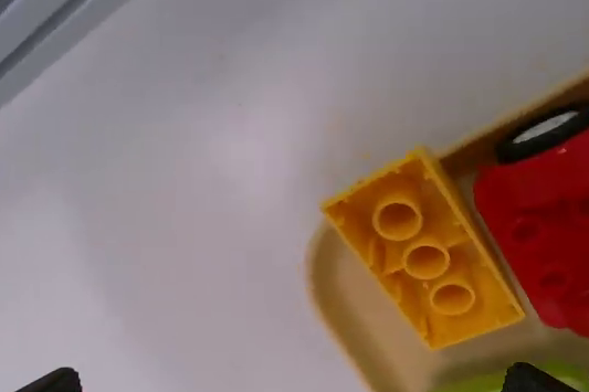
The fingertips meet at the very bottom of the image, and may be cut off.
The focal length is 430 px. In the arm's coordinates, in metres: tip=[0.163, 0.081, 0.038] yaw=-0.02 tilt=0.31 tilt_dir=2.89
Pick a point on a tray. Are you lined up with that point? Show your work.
Tray: at (345, 294)
Going straight down, the gripper lands at: (349, 259)
Gap right in the picture: about -0.001 m
Gap up in the picture: about -0.015 m
Picture right, in the arm's axes = (cos(yaw), sin(yaw)) = (cos(-0.02), sin(-0.02)) = (1.000, -0.020)
Picture up, in the arm's axes = (-sin(yaw), cos(yaw)) = (0.020, 1.000)
Move = gap right * picture right + gap up * picture up = -0.001 * (1.000, -0.020) + (-0.015) * (0.020, 1.000) = (-0.001, -0.015) m
Goal = tip + move = (0.163, 0.081) + (-0.001, -0.015) = (0.162, 0.066) m
Distance to move = sqrt((-0.001)^2 + (-0.015)^2) = 0.015 m
Lined up (within 0.02 m)? 0.015 < 0.02, so yes
